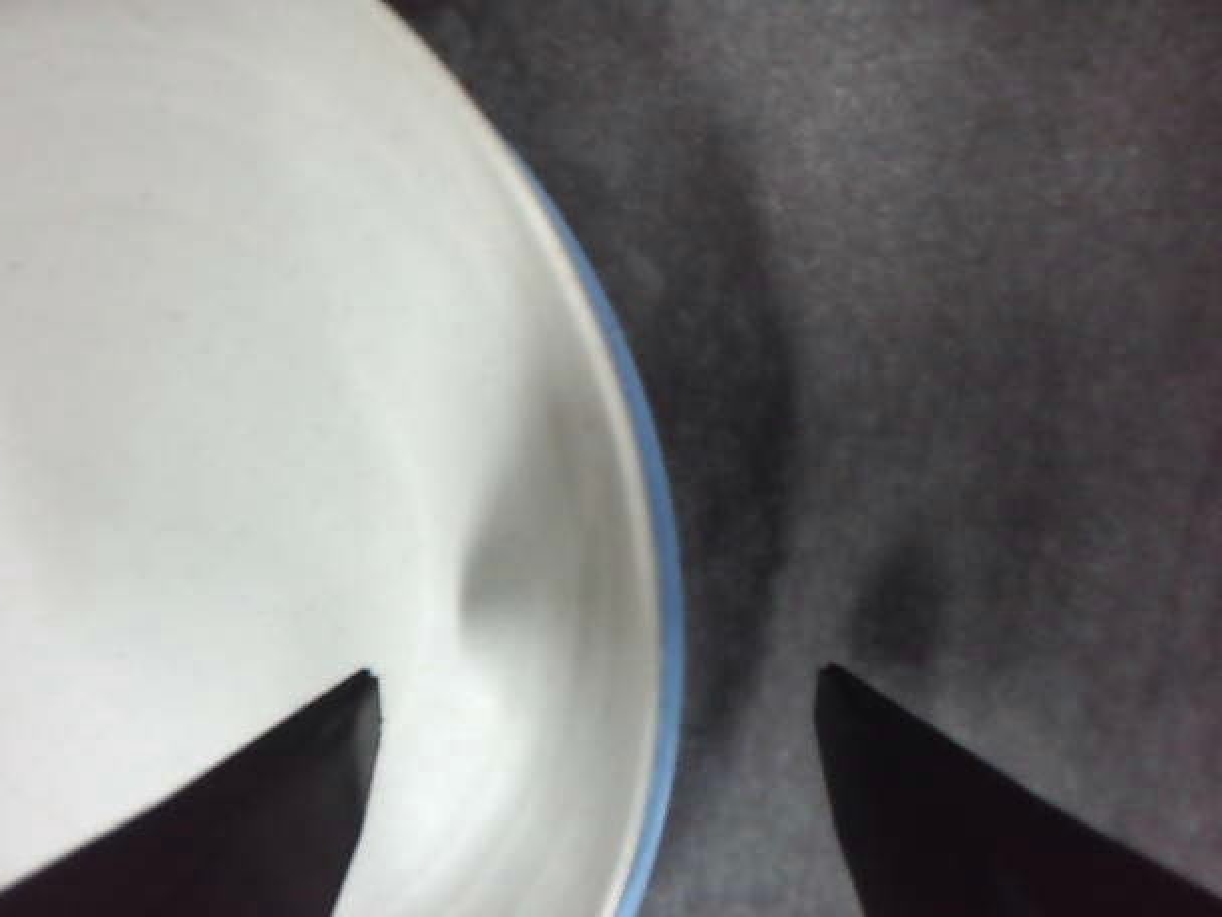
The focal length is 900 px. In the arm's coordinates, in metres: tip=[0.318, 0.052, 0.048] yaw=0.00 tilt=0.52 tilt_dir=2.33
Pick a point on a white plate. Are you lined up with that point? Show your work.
White plate: pixel (240, 403)
Going straight down, the gripper lands at: (619, 686)
Offset right in the image ≈ -0.076 m
Offset up in the image ≈ 0.043 m
Image right, in the arm's axes = (cos(yaw), sin(yaw)) = (cos(0.00), sin(0.00)) = (1.000, 0.000)
Image up, in the arm's axes = (-sin(yaw), cos(yaw)) = (0.000, 1.000)
Move = offset right × image right + offset up × image up = -0.076 × (1.000, 0.000) + 0.043 × (0.000, 1.000) = (-0.076, 0.043) m
Target = tip + move = (0.318, 0.052) + (-0.076, 0.043) = (0.242, 0.095) m
Distance to move = √((-0.076)² + 0.043²) = 0.087 m
Lined up (within 0.02 m)? 0.087 ≥ 0.02, so no
